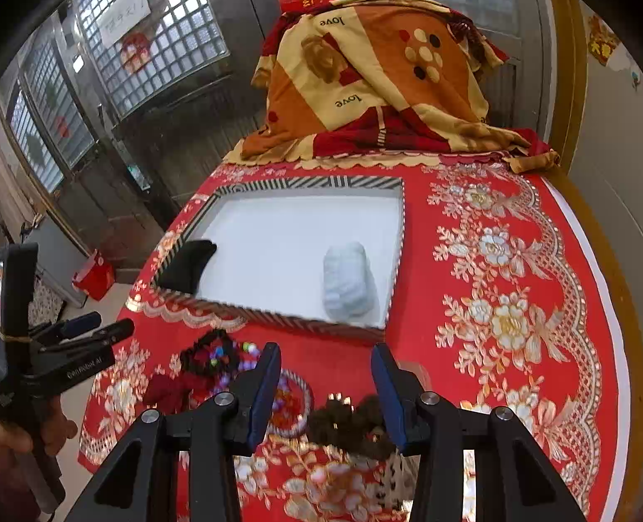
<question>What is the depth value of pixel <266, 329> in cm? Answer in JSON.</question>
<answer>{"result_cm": 26.8}</answer>
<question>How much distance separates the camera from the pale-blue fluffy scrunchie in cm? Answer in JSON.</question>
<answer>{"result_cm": 23.7}</answer>
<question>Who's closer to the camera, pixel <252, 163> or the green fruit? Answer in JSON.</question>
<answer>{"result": null}</answer>
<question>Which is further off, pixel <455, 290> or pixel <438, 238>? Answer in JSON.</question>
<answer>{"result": "pixel <438, 238>"}</answer>
